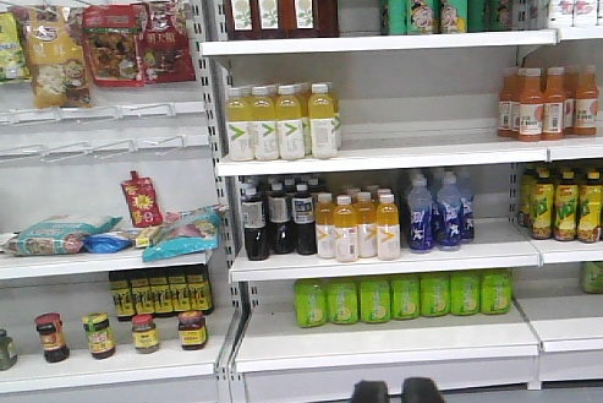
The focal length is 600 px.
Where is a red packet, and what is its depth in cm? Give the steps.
Pixel: (166, 60)
Edges: (140, 44), (188, 39)
Apparent size = √((188 - 140)² + (44 - 39)²) = 48 px
Real size ≈ 13.5 cm
Distance from the camera = focal length × real size / apparent size = 600 × 13.5 / 48 = 168.8 cm
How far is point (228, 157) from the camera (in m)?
1.63
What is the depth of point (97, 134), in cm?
183.4
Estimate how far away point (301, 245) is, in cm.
177.7
